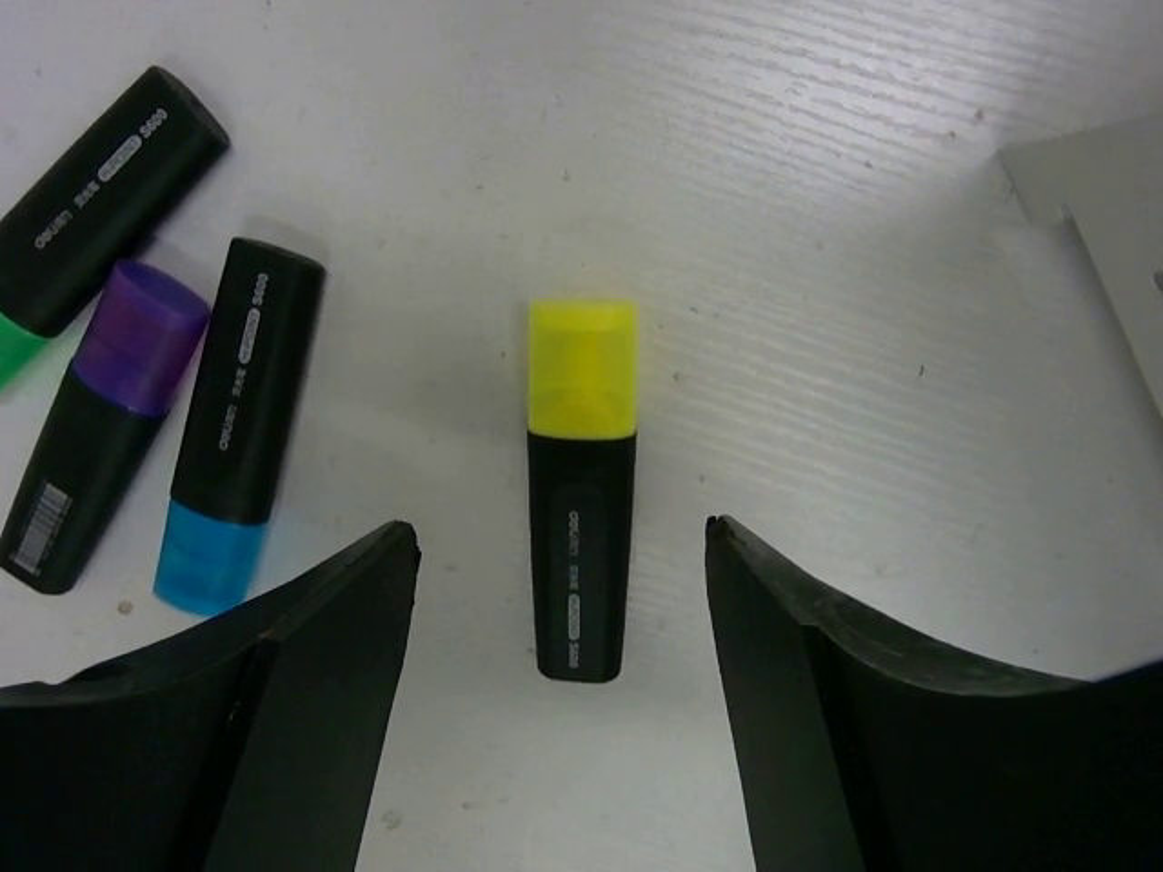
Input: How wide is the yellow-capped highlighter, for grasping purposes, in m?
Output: 0.026 m
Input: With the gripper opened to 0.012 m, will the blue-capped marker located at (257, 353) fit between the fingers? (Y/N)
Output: N
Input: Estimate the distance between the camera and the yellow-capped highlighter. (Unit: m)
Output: 0.168 m
